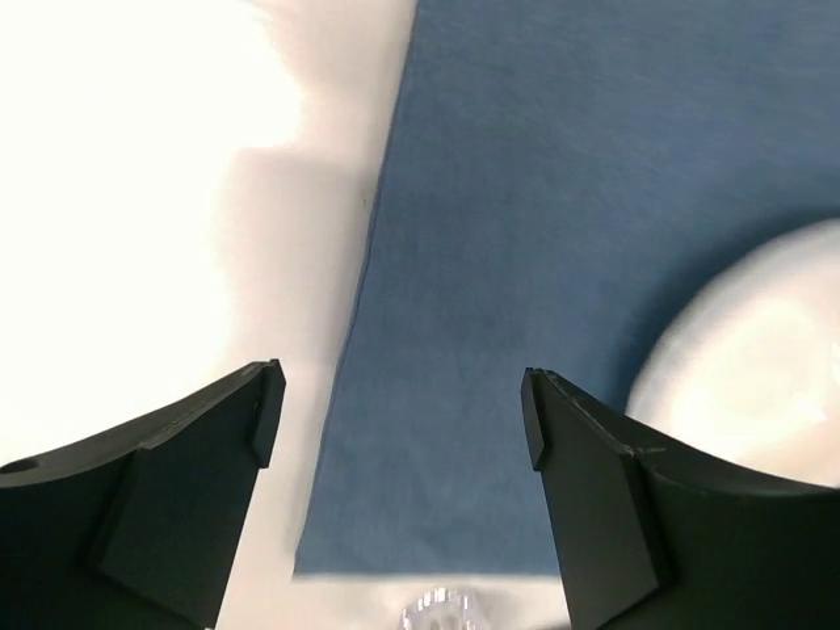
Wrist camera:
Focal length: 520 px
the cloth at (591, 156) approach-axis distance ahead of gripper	0.132 meters.
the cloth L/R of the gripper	Right.
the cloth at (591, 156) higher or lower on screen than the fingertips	Higher.
